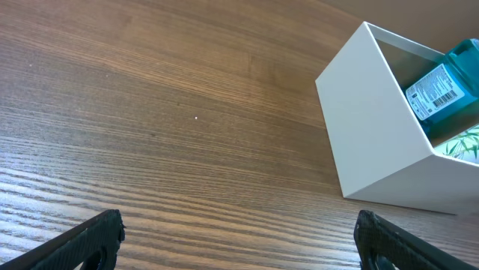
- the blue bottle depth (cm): 30.7
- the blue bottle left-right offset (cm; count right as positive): +26.0
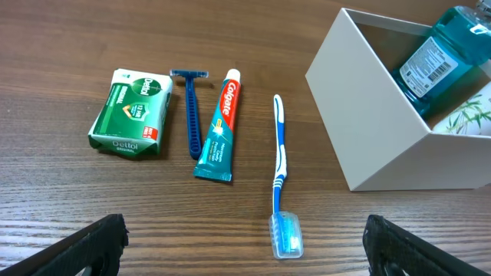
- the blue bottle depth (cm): 29.0
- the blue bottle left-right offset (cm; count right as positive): +24.6
